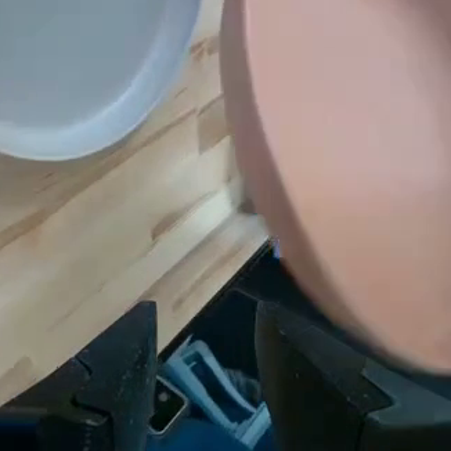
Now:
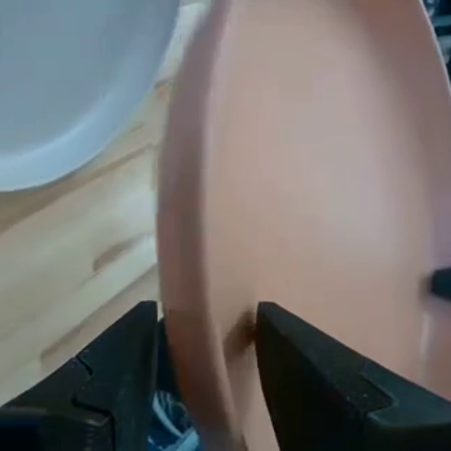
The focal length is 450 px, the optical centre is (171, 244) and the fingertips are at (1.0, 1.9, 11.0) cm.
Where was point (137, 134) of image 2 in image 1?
[180, 99]
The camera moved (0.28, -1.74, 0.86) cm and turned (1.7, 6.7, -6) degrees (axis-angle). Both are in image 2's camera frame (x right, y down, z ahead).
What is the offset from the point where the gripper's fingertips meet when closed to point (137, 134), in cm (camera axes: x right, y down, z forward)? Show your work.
Same point in image 1: (180, 99)
Lens distortion: small
With the camera's turn undone = (180, 99) rotated by (-1.7, -6.7, 6) degrees = (142, 112)
Disparity in y = 112 - 134 = -22 px
Pixels from centre = 112 - 244 = -132 px
Depth = (focal length * move down - pixels from centre * move ahead) / disparity = (450 * (-1.74) - (-132) * 0.86) / (-22) = (-783 - (-113.52)) / (-22) = -669.48 / (-22) = 30.4 cm
Right of the camera = (x - centre x) * depth / focal length = (137 - 171) * 30.4 / 450 = -2.3 cm
Down from the camera = (y - centre y) * depth / focal length = (134 - 244) * 30.4 / 450 = -7.4 cm
Offset = (right, down, depth) - fingertips = (-2.3, -7.4, 30.4) - (1.0, 1.9, 11.0) = (-3.3, -9.3, 19.4) cm
Is that point where the fingertips would close? no
